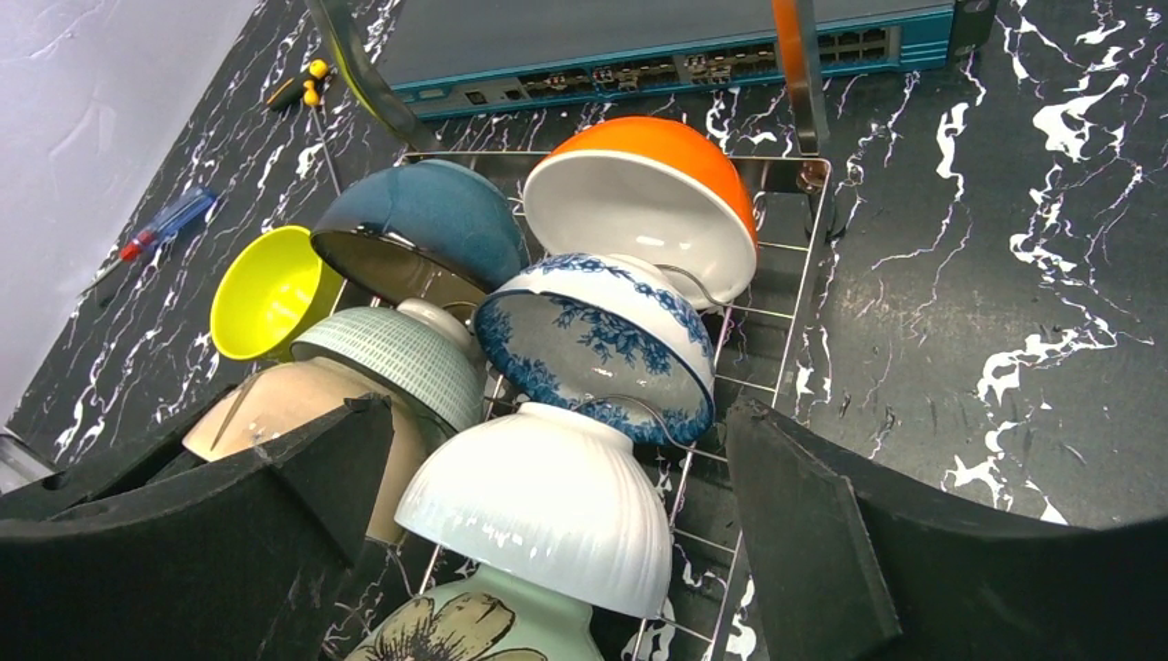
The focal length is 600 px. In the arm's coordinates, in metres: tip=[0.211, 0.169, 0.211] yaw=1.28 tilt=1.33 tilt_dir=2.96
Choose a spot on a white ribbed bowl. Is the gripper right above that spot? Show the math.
White ribbed bowl: pixel (529, 496)
Going straight down, the gripper lands at: (722, 516)
Gap right in the image ≈ -0.043 m
Gap up in the image ≈ -0.008 m, ignoring height (the point only appears above the landing spot because of the viewpoint)
Image right, in the arm's axes = (cos(yaw), sin(yaw)) = (cos(1.28), sin(1.28)) = (0.287, 0.958)
Image up, in the arm's axes = (-sin(yaw), cos(yaw)) = (-0.958, 0.287)
Move = gap right × image right + gap up × image up = -0.043 × (0.287, 0.958) + (-0.008) × (-0.958, 0.287) = (-0.005, -0.043) m
Target = tip + move = (0.211, 0.169) + (-0.005, -0.043) = (0.206, 0.126) m
Length of the move = √((-0.005)² + (-0.043)²) = 0.043 m
Lined up (within 0.02 m)? 0.043 ≥ 0.02, so no
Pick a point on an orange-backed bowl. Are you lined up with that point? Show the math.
Orange-backed bowl: pixel (634, 192)
Going straight down, the gripper lands at: (722, 516)
Gap right in the image ≈ -0.002 m
Gap up in the image ≈ 0.130 m
Image right, in the arm's axes = (cos(yaw), sin(yaw)) = (cos(1.28), sin(1.28)) = (0.287, 0.958)
Image up, in the arm's axes = (-sin(yaw), cos(yaw)) = (-0.958, 0.287)
Move = gap right × image right + gap up × image up = -0.002 × (0.287, 0.958) + 0.130 × (-0.958, 0.287) = (-0.125, 0.035) m
Target = tip + move = (0.211, 0.169) + (-0.125, 0.035) = (0.086, 0.204) m
Length of the move = √((-0.125)² + 0.035²) = 0.130 m
Lined up (within 0.02 m)? 0.130 ≥ 0.02, so no
